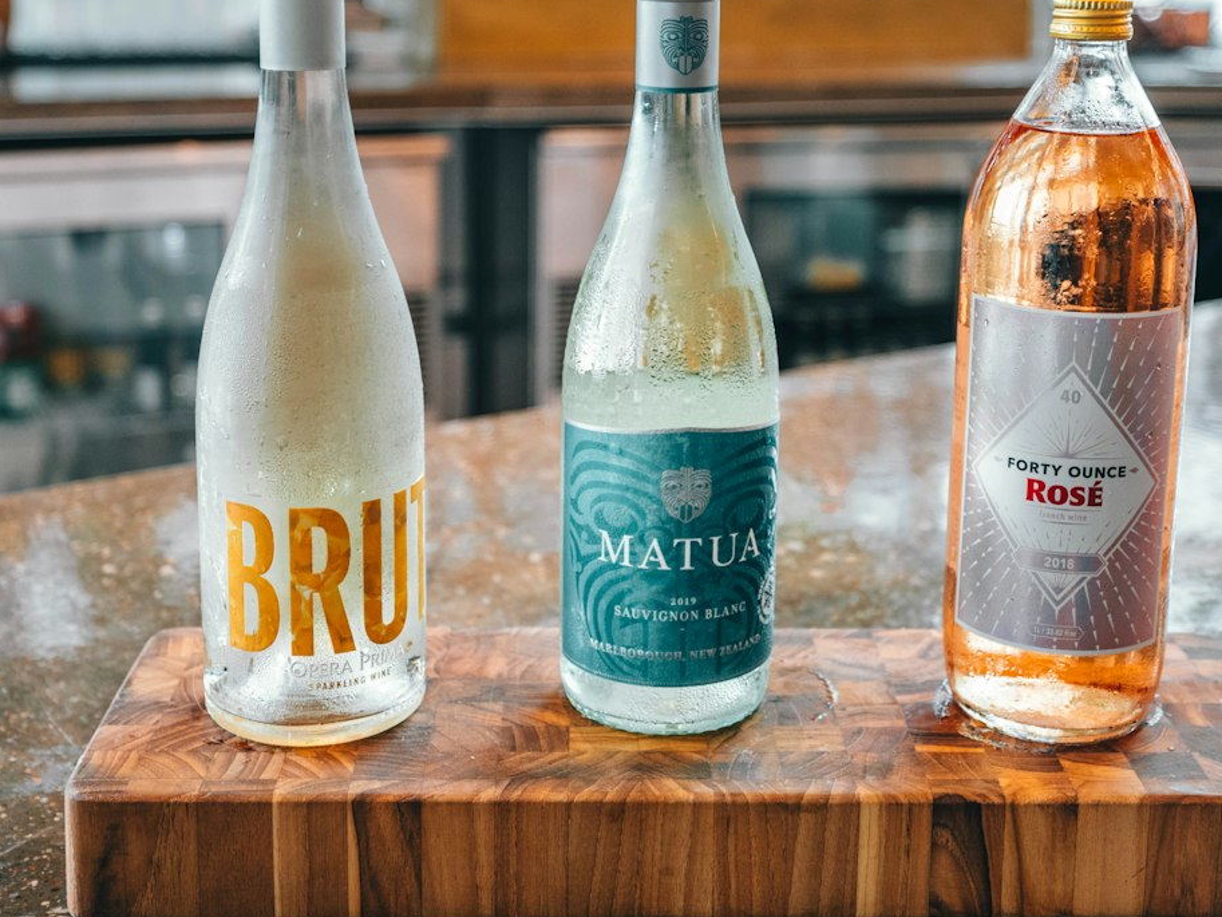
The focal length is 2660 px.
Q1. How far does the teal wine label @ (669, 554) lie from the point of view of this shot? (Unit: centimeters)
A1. Roughly 95.9 cm.

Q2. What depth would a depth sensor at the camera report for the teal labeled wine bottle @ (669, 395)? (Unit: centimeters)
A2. Roughly 101.7 cm.

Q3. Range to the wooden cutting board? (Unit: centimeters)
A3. Roughly 93.4 cm.

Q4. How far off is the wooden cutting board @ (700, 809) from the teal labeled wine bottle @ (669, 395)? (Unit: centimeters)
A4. Roughly 16.4 cm.

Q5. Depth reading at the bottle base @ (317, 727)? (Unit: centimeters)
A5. Roughly 97.3 cm.

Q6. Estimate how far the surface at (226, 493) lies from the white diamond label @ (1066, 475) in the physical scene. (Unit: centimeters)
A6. Roughly 30.5 cm.

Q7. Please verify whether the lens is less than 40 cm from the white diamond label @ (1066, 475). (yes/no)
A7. No.

